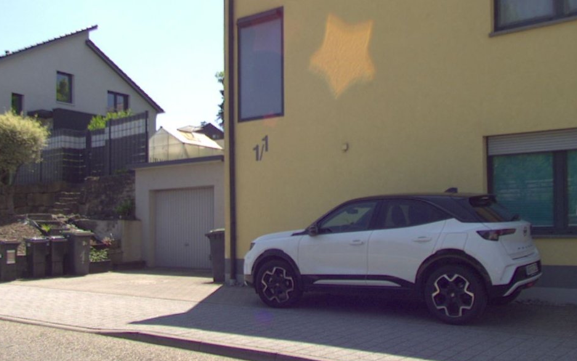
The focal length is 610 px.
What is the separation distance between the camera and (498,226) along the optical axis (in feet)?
23.3

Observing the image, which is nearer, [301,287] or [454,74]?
[301,287]

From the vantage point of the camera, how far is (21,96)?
27.9 metres

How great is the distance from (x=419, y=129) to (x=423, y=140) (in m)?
0.20

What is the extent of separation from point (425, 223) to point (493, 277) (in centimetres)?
102

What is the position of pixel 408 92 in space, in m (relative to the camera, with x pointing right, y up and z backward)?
(1.90, 1.36, -9.98)

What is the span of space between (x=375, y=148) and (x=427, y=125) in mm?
936

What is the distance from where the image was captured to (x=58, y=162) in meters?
20.7

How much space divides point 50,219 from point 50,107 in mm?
13147

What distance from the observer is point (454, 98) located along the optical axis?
9554 mm

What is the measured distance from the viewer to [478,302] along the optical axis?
699 cm

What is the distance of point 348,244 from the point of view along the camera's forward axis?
7.93m

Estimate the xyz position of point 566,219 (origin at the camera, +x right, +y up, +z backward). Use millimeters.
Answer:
(3853, -536, -8694)

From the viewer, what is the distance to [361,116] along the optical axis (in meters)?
10.4

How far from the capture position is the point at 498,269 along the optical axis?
271 inches

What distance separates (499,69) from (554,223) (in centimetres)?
230

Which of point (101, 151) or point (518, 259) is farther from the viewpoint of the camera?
point (101, 151)

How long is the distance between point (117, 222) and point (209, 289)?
267 inches

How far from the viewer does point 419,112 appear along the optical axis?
986 centimetres

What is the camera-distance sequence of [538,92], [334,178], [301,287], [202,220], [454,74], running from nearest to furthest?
1. [301,287]
2. [538,92]
3. [454,74]
4. [334,178]
5. [202,220]

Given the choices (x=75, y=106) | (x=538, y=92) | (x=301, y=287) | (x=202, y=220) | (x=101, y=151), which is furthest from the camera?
(x=75, y=106)

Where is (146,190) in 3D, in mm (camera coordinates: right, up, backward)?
(-3988, -267, -17032)

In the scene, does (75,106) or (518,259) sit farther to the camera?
(75,106)
